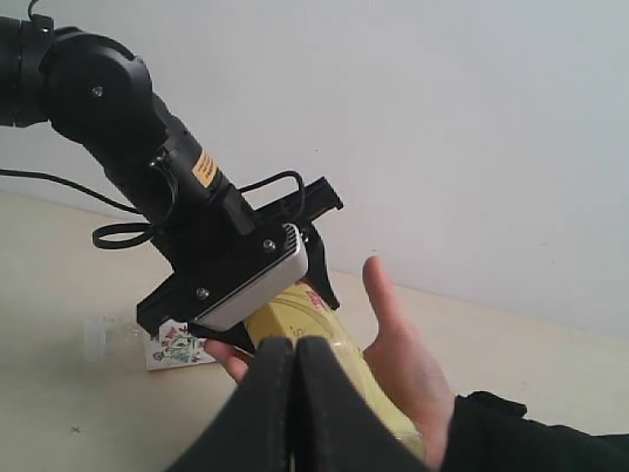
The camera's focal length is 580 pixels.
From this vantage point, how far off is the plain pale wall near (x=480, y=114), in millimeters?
around 660mm
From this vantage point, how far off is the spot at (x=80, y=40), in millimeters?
around 295mm
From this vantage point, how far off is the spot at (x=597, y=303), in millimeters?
around 720mm
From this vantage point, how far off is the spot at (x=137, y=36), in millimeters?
around 734mm
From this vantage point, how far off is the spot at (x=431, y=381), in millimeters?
around 347mm
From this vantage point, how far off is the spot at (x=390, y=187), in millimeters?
around 729mm
